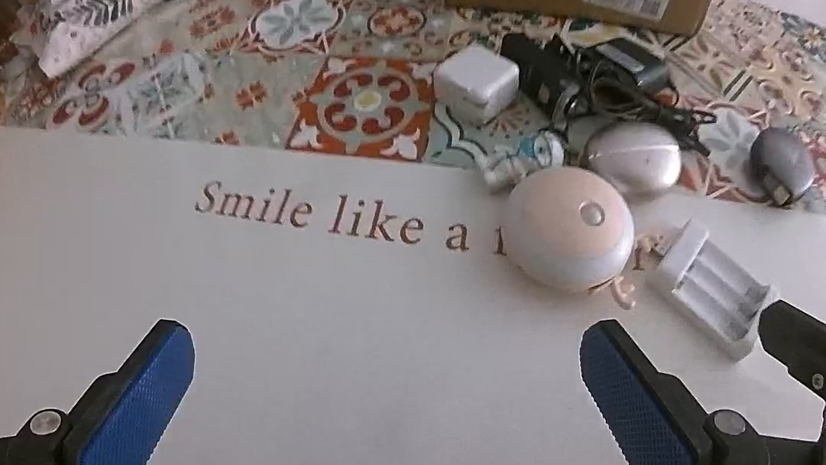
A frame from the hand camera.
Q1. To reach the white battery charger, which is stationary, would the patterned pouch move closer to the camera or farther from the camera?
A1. Closer

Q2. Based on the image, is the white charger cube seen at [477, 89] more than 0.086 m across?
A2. No

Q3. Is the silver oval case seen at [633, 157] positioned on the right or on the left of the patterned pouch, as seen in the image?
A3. Right

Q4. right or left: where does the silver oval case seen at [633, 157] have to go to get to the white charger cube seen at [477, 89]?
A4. Left

